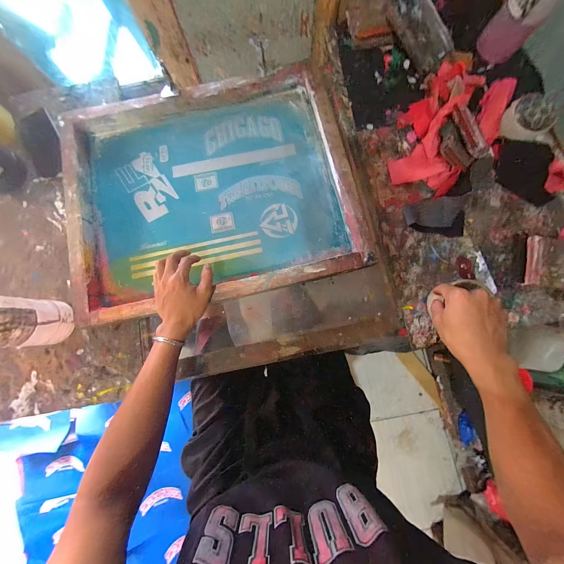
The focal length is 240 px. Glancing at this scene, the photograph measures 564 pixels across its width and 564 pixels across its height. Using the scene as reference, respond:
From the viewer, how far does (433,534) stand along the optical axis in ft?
2.899

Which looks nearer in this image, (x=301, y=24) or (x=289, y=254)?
(x=289, y=254)

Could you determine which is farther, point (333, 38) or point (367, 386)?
point (367, 386)

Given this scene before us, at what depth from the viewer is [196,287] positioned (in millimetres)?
416

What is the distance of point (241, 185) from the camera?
0.515 metres

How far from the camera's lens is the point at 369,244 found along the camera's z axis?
0.444 meters

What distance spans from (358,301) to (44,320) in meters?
0.548

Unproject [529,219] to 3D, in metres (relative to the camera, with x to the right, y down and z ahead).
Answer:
(0.474, -0.119, 0.468)

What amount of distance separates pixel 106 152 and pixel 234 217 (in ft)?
1.048

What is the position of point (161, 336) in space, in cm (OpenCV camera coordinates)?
(-19.1, 8.7, 38.9)

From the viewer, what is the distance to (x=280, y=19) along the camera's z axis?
0.535m

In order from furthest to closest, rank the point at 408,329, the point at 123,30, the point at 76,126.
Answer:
the point at 123,30, the point at 76,126, the point at 408,329

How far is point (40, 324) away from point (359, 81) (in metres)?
0.776

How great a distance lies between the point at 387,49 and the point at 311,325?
61.9 centimetres

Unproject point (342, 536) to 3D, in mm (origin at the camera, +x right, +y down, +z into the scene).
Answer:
(56, 234, 225)

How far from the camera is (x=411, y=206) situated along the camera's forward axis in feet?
1.578

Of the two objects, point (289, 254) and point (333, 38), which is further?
point (333, 38)

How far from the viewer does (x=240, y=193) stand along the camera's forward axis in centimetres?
51.2

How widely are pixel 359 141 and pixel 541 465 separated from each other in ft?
1.897

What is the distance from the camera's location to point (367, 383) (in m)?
0.968

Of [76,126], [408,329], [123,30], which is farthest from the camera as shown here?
[123,30]

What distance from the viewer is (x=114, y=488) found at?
0.292 metres

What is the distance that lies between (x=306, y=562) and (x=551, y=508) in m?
0.289
